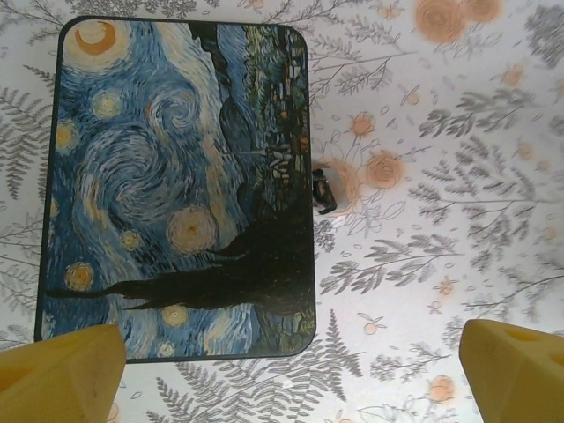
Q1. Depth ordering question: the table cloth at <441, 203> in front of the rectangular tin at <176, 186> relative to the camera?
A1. no

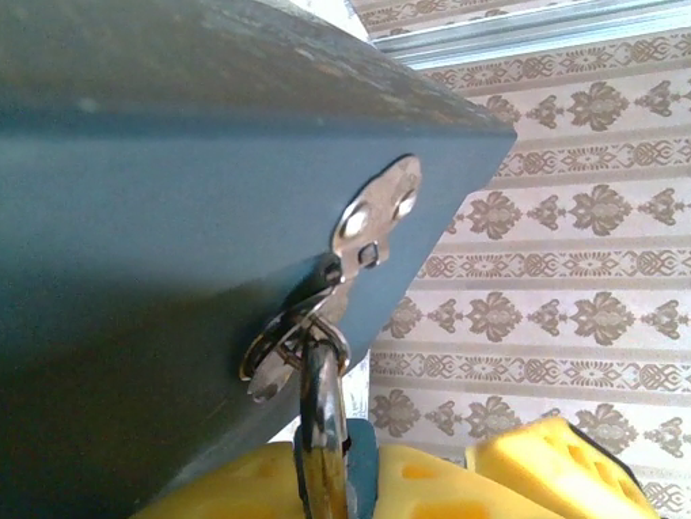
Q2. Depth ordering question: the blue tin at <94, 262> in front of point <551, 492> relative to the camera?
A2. yes

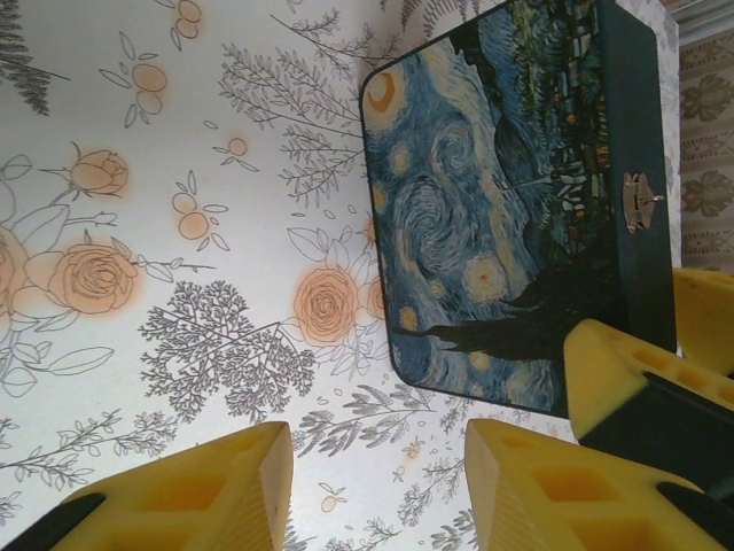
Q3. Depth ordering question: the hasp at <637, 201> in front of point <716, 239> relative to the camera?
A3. yes

